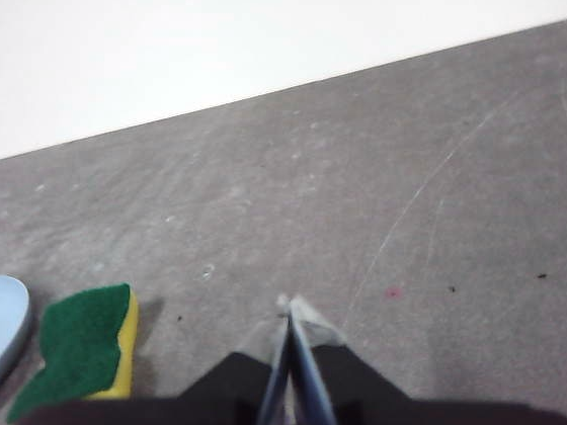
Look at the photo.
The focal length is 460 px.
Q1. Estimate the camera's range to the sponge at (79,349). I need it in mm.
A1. I'd estimate 294 millimeters.

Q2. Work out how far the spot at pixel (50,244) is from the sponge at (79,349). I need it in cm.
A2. Around 26.6 centimeters, point to point.

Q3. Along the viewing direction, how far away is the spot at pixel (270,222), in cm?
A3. Looks like 42.4 centimeters.

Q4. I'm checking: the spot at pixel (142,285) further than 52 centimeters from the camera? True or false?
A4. false

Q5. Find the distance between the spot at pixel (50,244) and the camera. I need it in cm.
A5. Its depth is about 51.9 centimeters.

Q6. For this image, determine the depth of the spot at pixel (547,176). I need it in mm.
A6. 359 millimeters from the camera.

